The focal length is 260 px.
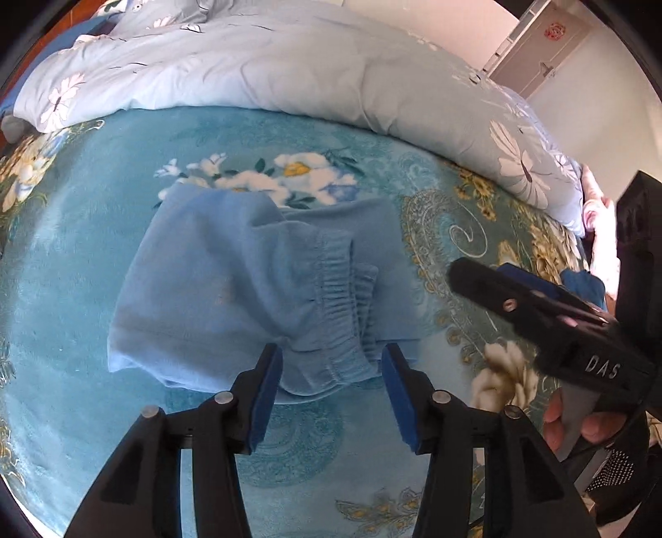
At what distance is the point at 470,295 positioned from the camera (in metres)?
0.109

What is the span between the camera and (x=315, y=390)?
0.155m

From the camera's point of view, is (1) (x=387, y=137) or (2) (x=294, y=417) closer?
(2) (x=294, y=417)

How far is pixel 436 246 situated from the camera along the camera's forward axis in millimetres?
282

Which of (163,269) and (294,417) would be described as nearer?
(163,269)

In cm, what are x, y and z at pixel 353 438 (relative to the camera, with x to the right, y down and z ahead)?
(1.9, 13.3, 18.9)

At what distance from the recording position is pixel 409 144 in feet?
1.115

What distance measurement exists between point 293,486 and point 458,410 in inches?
6.88

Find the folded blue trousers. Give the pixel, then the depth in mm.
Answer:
[248, 289], 161 mm

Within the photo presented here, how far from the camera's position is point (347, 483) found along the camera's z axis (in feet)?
0.564

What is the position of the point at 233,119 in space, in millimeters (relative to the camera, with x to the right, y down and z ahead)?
(-133, -224, 275)

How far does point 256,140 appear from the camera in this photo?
0.271 meters

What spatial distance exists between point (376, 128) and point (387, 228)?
0.188 meters

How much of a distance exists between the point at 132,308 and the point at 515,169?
0.566 meters

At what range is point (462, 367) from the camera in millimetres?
237

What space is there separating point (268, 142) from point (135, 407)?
0.320 m

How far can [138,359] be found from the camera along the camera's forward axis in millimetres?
125

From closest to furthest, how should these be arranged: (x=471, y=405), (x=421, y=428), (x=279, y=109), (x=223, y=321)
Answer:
(x=421, y=428)
(x=223, y=321)
(x=471, y=405)
(x=279, y=109)
